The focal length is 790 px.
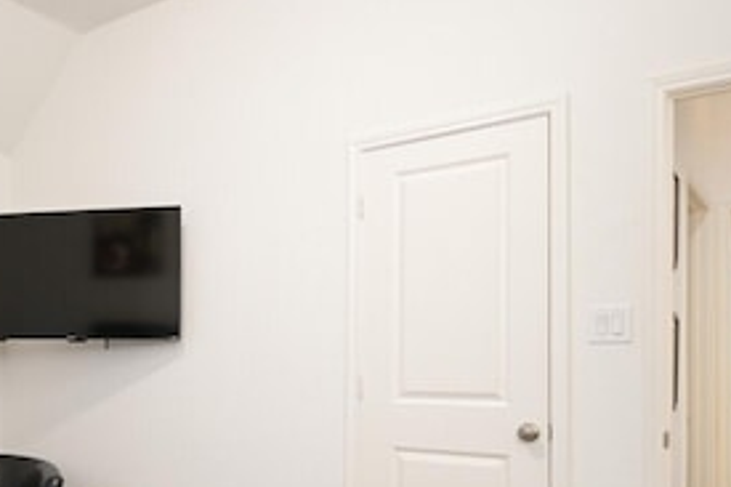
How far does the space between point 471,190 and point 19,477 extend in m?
2.54

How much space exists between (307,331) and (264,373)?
29 cm

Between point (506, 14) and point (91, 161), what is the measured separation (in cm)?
221

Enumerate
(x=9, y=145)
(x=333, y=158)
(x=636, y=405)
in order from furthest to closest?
(x=9, y=145), (x=333, y=158), (x=636, y=405)

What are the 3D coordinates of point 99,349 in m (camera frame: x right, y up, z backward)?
(-1.41, -0.56, -4.02)

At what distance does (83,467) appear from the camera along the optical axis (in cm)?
396

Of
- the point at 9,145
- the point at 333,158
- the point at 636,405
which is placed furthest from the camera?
the point at 9,145

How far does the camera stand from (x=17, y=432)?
166 inches

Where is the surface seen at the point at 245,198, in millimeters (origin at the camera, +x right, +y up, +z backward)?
(-566, 208, -3724)

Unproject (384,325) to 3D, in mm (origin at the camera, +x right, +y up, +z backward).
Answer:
(61, -342, -3314)

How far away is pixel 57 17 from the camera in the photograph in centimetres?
417

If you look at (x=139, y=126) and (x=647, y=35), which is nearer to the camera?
(x=647, y=35)

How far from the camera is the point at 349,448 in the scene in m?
3.29

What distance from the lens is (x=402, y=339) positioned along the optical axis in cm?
328

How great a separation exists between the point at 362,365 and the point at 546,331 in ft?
2.39

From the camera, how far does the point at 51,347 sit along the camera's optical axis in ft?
13.7

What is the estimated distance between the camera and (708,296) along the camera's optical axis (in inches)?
173

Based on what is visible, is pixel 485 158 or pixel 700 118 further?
pixel 700 118

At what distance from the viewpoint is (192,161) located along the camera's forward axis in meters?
3.90

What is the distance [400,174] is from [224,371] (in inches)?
46.6

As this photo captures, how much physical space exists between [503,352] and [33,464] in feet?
7.71

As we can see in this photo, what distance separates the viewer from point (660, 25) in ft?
9.91
